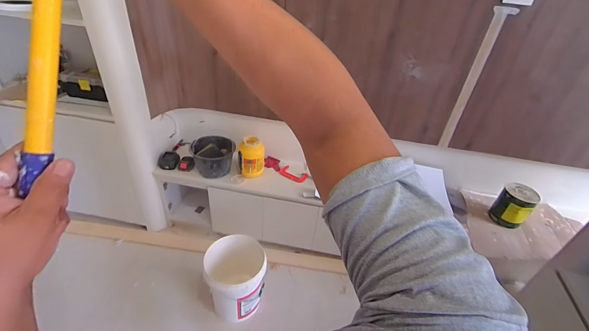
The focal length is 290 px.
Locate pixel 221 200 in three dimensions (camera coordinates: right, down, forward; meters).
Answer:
(-0.433, 0.206, 1.726)

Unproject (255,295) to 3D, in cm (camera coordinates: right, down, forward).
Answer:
(-20.1, 66.5, 148.3)

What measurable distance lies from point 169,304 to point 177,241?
0.381m

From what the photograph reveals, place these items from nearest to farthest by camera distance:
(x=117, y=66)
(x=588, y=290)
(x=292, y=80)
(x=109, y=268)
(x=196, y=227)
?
(x=292, y=80)
(x=588, y=290)
(x=117, y=66)
(x=109, y=268)
(x=196, y=227)

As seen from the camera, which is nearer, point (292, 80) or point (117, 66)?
point (292, 80)

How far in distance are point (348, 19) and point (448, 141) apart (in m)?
0.836

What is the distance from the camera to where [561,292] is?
99.1cm

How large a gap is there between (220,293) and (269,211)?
50.5cm

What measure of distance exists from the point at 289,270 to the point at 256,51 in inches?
64.84

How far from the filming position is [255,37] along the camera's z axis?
0.279m

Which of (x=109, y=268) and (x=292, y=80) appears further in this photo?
(x=109, y=268)

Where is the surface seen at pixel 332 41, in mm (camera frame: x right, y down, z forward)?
(187, -603, 1412)

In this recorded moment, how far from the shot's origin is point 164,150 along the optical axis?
168.5 centimetres

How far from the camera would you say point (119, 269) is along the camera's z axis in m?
1.758

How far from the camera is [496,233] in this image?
141.8cm

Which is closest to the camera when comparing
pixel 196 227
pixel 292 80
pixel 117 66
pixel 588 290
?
pixel 292 80

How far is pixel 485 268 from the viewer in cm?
22.9

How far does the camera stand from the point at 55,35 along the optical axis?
279 millimetres

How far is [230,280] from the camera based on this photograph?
1490 mm

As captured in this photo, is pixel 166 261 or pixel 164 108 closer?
pixel 164 108

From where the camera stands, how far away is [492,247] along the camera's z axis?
54.77 inches

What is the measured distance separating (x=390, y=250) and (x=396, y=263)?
0.039ft

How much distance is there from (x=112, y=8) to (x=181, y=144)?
34.15 inches
